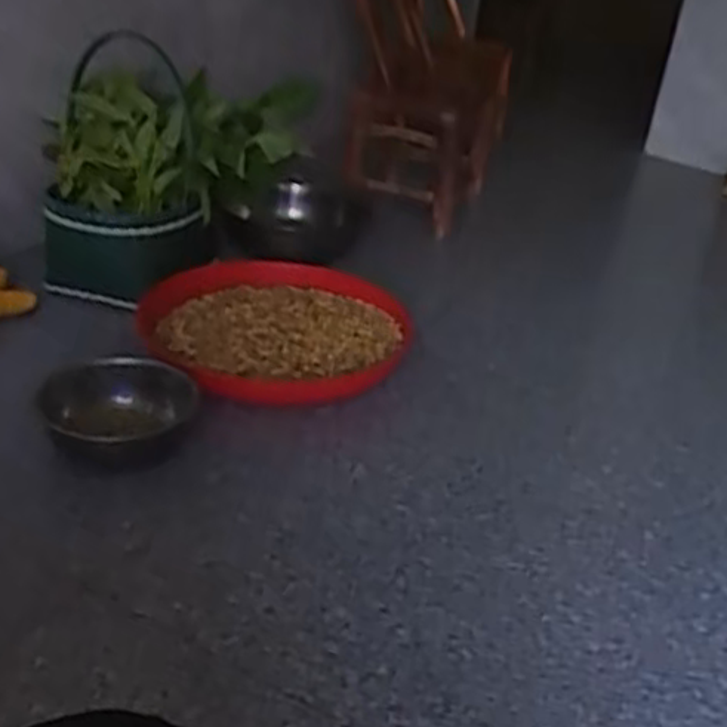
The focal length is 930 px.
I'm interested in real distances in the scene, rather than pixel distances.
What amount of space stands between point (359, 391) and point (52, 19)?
2.410 ft

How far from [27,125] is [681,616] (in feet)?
4.028

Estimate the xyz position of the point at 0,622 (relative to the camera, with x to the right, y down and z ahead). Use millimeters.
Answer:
(-381, 273, 983)

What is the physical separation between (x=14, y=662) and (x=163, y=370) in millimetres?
466

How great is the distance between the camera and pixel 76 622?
99.6 centimetres

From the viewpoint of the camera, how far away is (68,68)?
4.902 ft

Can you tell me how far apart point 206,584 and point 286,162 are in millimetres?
699

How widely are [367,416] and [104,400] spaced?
376 millimetres

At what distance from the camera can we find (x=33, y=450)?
1.199 meters

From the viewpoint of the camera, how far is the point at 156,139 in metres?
1.467

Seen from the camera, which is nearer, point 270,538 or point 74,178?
point 270,538

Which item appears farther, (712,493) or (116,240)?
(116,240)

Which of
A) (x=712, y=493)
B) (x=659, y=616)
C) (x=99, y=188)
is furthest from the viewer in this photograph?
(x=99, y=188)

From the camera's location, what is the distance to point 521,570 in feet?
3.727

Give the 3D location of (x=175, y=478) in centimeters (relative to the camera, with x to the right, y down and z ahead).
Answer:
(-24.5, 15.0, 121.6)

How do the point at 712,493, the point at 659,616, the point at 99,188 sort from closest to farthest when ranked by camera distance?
the point at 659,616 → the point at 712,493 → the point at 99,188

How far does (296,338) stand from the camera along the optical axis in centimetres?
149.5

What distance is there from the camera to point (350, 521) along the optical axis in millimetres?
1188

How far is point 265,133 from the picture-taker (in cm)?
145.8

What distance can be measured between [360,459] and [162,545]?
31.6 cm

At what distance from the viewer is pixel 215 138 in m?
1.482

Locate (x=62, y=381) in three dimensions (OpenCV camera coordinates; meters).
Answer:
(-0.408, 0.024, 1.270)

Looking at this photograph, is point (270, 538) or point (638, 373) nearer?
point (270, 538)
